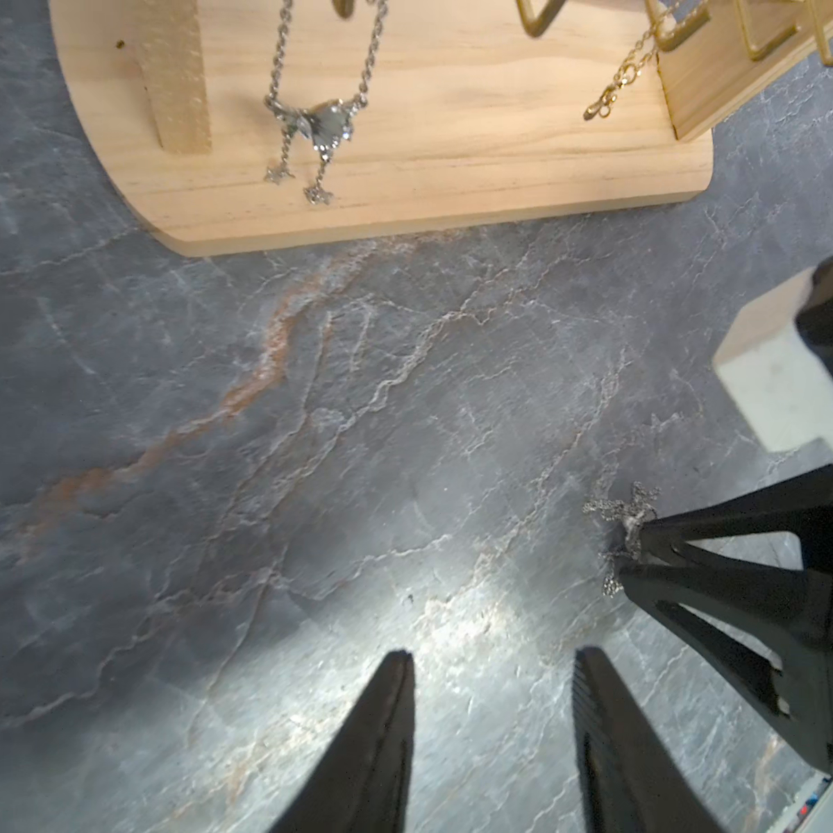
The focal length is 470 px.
1. Seen from the camera, to align the gripper with the hook at (820, 30), should I move the hook at (820, 30) right or left?
left
2. After exchanging the two side halves of this picture, would the left half contain the hook at (820, 30)?
yes
